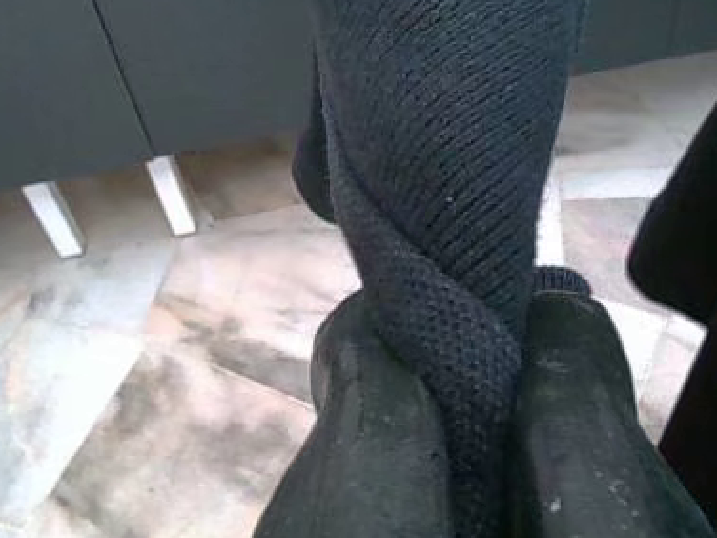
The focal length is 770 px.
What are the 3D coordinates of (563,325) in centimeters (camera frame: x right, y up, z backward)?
(2.0, -0.6, -7.5)

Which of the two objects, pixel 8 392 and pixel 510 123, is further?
pixel 8 392

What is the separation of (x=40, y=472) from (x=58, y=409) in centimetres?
9.7

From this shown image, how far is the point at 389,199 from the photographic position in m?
0.074

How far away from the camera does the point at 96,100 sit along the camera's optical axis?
97.8cm

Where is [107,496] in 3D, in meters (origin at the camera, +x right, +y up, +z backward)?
(-0.308, -0.281, -0.933)

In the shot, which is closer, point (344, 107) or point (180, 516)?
point (344, 107)

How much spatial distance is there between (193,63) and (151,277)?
37.2 centimetres

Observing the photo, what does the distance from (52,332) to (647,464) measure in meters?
1.184

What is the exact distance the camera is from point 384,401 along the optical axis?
0.064 metres

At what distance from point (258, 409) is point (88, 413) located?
0.237m

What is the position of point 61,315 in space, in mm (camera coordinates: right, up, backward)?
(-447, -72, -1164)

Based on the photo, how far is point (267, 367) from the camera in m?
1.042

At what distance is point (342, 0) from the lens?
0.077 metres

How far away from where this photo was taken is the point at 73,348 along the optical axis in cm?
111.4

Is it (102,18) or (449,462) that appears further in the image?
(102,18)

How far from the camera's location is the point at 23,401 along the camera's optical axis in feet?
3.472

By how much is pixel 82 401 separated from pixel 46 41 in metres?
0.467

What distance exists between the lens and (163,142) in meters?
1.034

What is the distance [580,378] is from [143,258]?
1215 millimetres

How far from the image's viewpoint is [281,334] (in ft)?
3.538
